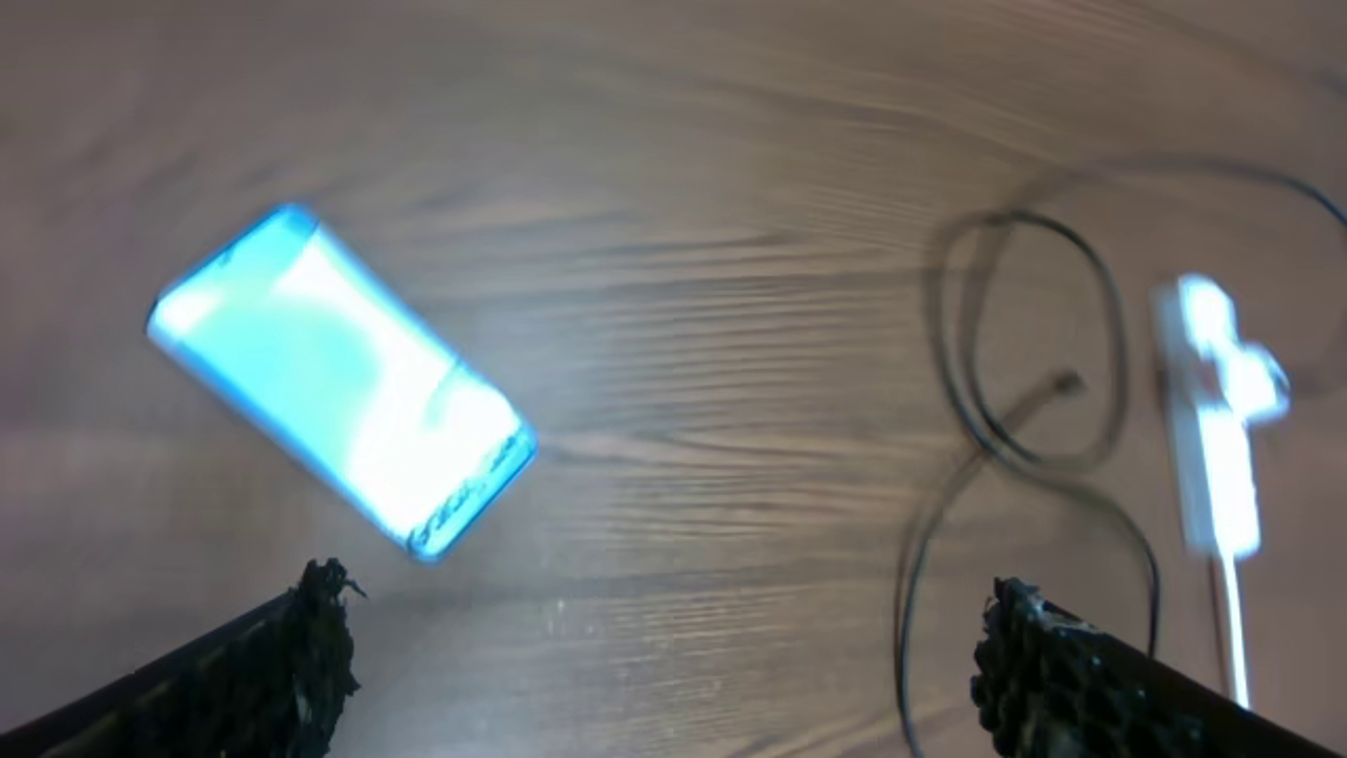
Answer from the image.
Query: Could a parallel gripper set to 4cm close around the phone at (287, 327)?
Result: no
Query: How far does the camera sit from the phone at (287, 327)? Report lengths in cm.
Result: It's roughly 29.4cm from the lens.
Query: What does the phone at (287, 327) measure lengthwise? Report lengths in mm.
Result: 156mm end to end.
